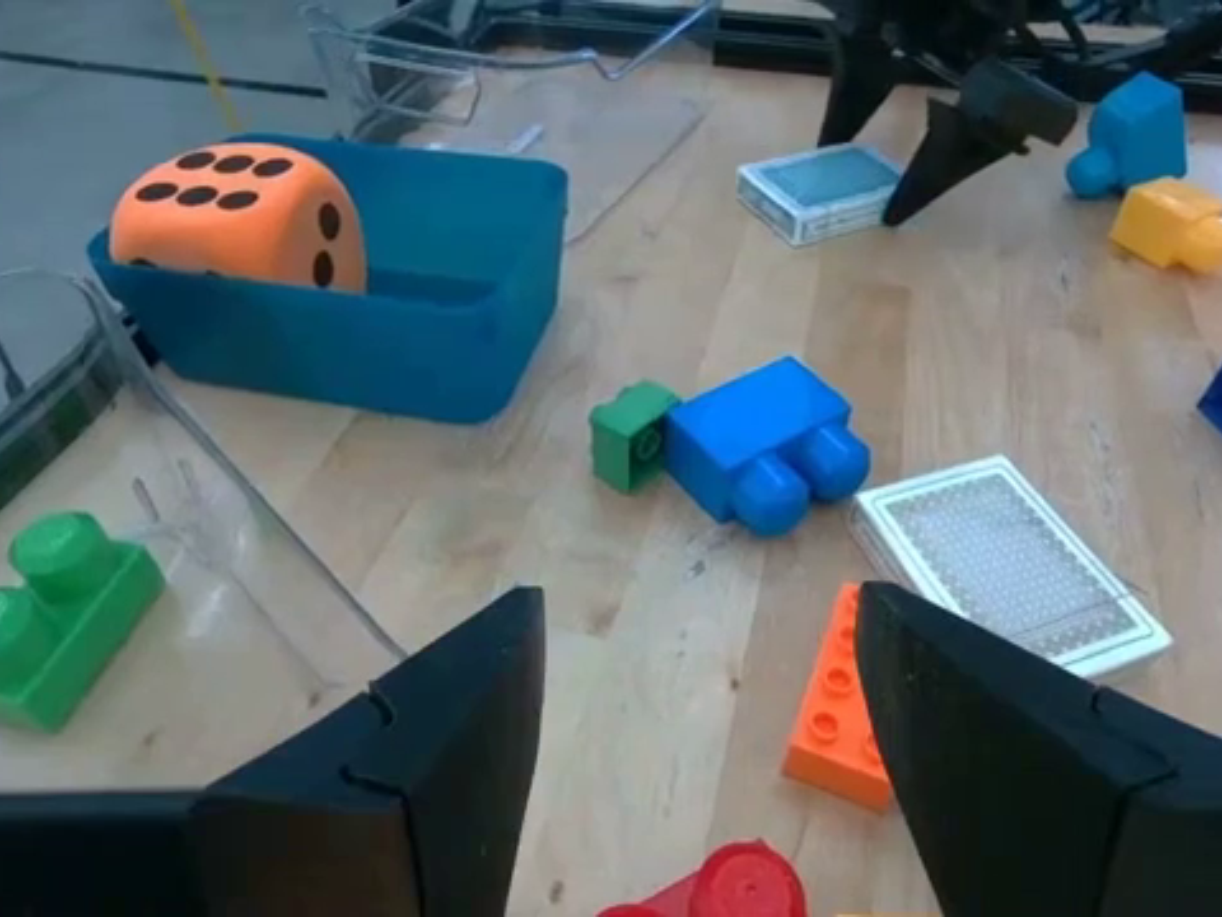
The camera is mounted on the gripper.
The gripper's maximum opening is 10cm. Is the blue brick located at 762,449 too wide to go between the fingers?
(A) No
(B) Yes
A
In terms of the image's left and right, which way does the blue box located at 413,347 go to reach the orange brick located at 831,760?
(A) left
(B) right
B
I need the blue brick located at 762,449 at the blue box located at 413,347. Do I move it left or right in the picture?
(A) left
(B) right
A
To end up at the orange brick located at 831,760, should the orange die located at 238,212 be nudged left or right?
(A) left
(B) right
B
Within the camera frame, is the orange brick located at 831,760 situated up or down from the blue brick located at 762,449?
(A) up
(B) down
B
